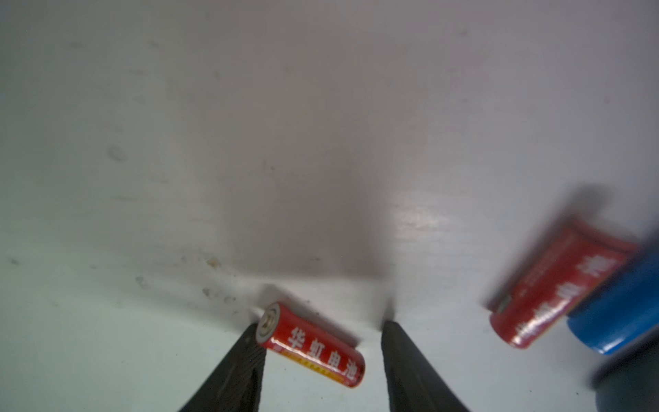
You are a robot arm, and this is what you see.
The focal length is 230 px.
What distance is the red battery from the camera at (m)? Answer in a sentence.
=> The red battery lies at roughly 0.085 m from the camera.
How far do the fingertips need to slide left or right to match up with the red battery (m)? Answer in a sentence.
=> The off-center distance of the red battery from the gripper centerline is 0.005 m to the left.
